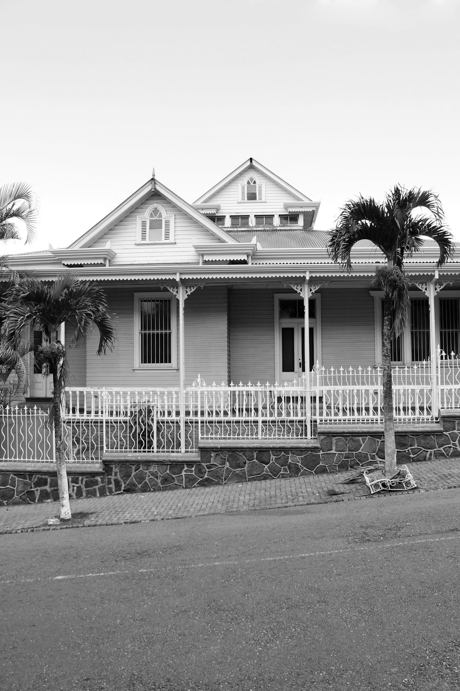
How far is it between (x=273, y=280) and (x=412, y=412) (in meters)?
4.10

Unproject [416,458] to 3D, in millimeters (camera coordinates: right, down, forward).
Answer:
(3617, 2176, 11594)

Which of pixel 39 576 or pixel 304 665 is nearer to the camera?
pixel 304 665

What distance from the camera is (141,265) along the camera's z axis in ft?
44.5

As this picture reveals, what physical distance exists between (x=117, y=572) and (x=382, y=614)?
2953mm

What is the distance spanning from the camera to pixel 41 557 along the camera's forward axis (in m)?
7.44

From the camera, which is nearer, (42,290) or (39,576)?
(39,576)

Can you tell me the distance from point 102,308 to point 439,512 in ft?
19.9

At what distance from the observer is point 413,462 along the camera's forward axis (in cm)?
1155

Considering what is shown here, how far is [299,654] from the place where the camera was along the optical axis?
435 centimetres

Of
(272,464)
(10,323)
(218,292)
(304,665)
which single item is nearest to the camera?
(304,665)

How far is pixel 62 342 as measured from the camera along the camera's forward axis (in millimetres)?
12930

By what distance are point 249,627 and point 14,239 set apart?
9.82 metres

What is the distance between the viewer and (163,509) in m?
9.88

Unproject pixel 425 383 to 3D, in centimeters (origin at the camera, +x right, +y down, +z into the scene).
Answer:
(490, 95, 1505)

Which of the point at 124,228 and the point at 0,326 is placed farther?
the point at 124,228

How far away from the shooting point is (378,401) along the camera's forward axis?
38.0ft

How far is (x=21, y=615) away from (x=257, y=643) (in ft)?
7.42

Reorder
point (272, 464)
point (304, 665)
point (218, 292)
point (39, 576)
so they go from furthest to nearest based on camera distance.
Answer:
point (218, 292) → point (272, 464) → point (39, 576) → point (304, 665)

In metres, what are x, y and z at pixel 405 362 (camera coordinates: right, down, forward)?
(4.65, 0.45, 15.94)

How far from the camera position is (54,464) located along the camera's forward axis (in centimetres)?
1139

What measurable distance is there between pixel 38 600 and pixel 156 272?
27.5 feet

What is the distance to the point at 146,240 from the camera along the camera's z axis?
1727cm
